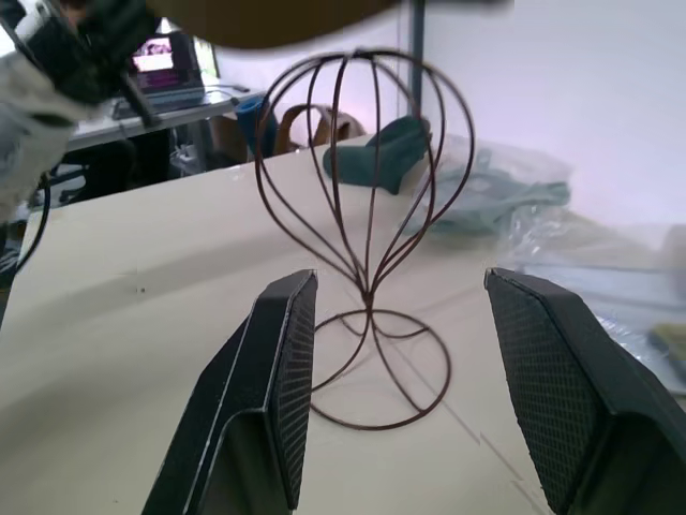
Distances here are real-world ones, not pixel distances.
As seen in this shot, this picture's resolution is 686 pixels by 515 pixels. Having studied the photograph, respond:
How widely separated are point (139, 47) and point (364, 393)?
1.155 feet

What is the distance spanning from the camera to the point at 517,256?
55.3cm

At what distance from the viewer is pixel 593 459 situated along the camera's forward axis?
0.199 ft

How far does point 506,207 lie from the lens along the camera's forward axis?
59.0 centimetres

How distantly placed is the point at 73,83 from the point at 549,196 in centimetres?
61.3

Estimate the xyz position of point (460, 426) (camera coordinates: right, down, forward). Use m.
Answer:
(0.109, 0.152, 0.372)

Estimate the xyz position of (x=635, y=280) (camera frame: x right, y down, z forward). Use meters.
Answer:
(0.344, 0.028, 0.482)

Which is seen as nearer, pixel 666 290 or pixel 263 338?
pixel 263 338

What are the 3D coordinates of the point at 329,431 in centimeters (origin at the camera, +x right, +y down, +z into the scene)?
(-0.8, 15.7, 37.4)

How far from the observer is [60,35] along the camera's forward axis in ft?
0.95

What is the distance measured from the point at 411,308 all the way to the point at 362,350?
0.09m

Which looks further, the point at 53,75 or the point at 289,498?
the point at 53,75

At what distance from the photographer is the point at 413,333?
0.47 meters

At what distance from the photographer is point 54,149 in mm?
342

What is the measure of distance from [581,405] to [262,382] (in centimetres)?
4.8

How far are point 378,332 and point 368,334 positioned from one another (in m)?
0.01

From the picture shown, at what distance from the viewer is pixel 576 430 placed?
0.207 ft

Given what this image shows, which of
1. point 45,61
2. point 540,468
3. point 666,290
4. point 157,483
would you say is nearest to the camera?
point 157,483

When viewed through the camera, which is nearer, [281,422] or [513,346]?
[281,422]

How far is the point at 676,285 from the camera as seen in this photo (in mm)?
443

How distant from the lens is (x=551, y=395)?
0.07m

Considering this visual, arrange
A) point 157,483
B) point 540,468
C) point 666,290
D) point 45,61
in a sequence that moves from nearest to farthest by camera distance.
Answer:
point 157,483 < point 540,468 < point 45,61 < point 666,290

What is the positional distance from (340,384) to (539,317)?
366mm
